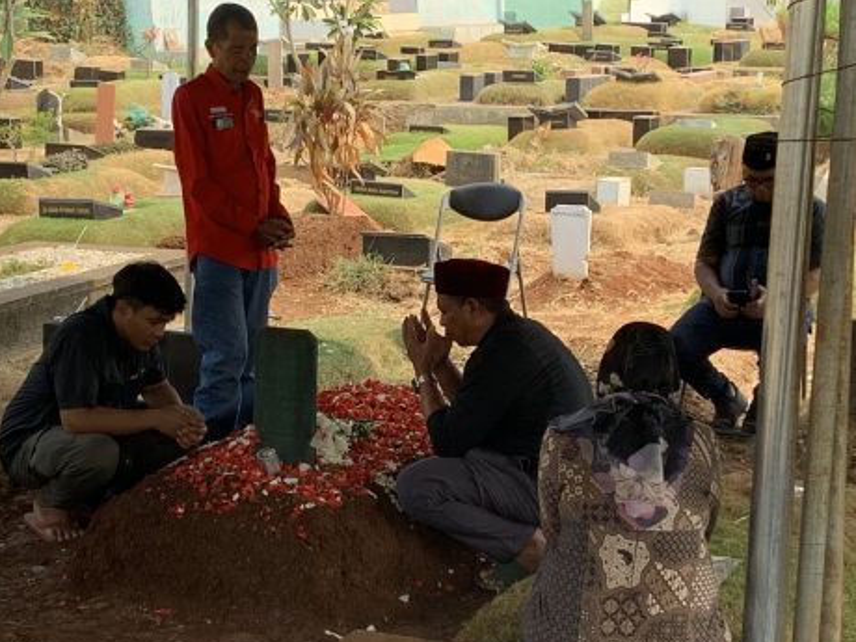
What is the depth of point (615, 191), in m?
14.125
